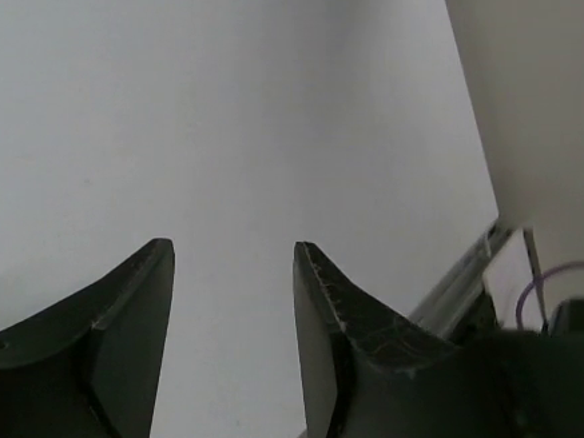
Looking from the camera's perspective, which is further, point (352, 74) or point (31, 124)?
point (352, 74)

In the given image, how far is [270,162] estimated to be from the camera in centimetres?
34.3

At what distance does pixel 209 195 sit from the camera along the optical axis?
29.4cm

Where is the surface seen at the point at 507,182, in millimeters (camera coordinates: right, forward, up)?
(302, 762, 52)

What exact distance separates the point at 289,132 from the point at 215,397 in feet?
0.59

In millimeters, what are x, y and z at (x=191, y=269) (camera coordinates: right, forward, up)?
(-53, 277, -27)

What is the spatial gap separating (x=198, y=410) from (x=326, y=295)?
19.6 centimetres

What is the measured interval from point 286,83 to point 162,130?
126 mm

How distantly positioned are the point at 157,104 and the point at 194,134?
0.03 metres

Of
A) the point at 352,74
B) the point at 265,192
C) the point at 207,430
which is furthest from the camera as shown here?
the point at 352,74

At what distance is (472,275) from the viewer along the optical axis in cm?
62.3

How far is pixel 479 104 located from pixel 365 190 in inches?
15.10

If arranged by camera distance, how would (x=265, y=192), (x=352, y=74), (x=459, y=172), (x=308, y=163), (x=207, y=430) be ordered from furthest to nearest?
(x=459, y=172) → (x=352, y=74) → (x=308, y=163) → (x=265, y=192) → (x=207, y=430)

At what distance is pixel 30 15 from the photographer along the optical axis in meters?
0.22

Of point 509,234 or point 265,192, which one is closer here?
point 265,192

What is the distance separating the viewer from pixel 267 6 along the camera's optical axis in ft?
1.19

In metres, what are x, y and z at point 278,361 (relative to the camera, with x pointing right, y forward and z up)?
(-0.009, 0.325, -0.087)

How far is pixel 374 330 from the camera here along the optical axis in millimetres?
84

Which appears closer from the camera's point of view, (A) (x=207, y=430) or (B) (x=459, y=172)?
(A) (x=207, y=430)

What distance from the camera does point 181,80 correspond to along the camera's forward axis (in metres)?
0.29

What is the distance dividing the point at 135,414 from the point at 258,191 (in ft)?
0.78

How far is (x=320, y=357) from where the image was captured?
84 mm

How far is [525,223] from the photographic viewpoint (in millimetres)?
772
